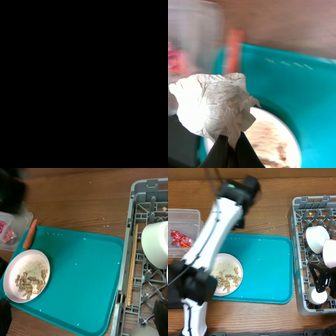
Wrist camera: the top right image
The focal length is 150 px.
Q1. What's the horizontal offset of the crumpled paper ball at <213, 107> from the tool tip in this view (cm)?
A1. 1.0 to the left

